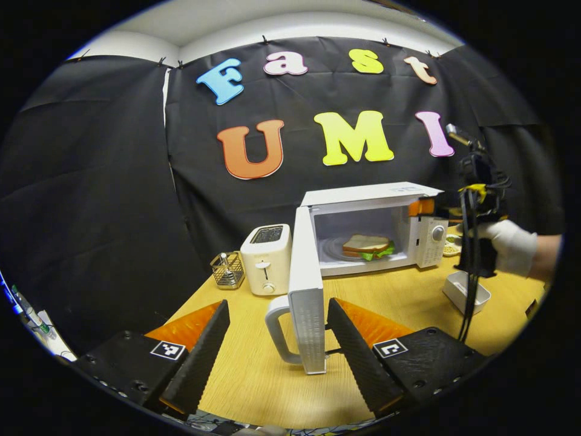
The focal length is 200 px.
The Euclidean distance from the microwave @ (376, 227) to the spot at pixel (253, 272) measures 453 millimetres.
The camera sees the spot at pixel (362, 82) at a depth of 716 millimetres.
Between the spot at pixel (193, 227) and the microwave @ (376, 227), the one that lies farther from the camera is the spot at pixel (193, 227).
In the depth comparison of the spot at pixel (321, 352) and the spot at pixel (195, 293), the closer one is the spot at pixel (321, 352).
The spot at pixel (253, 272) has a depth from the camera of 472 millimetres.
